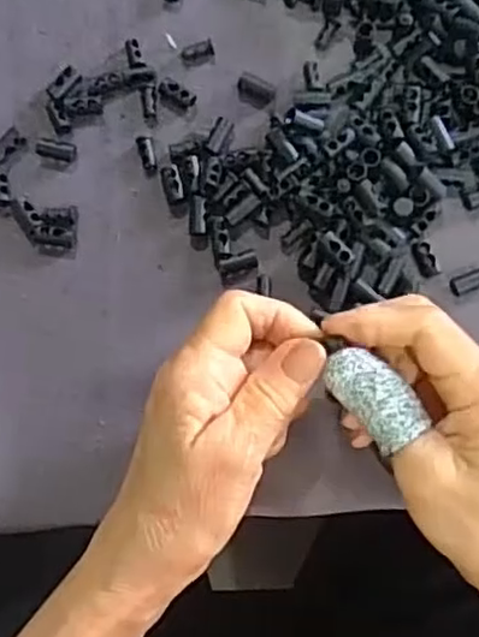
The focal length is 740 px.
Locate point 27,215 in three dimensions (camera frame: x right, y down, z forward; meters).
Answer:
(-0.100, -0.049, 0.348)

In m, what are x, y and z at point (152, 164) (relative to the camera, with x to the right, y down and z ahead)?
(-0.042, -0.075, 0.354)

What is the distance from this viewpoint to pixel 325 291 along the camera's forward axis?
0.34 meters

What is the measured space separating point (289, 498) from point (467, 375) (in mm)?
102

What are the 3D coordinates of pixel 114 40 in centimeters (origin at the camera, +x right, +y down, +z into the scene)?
(-6.3, -14.1, 36.8)

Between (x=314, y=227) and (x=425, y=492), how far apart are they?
133 millimetres

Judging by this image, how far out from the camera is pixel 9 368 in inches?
13.60

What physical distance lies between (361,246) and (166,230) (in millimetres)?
93

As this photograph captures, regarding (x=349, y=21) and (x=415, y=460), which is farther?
(x=349, y=21)

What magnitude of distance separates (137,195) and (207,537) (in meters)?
0.17

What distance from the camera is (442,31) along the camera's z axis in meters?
0.35

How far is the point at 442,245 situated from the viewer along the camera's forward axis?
13.72 inches

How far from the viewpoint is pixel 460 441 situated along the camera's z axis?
27.5cm

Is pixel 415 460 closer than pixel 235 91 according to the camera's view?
Yes

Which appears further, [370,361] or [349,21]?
[349,21]

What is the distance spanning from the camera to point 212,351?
0.28 m

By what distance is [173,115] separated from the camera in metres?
0.36

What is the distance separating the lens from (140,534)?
267mm

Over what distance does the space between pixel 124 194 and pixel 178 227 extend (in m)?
0.03

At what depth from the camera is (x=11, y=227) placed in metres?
0.36
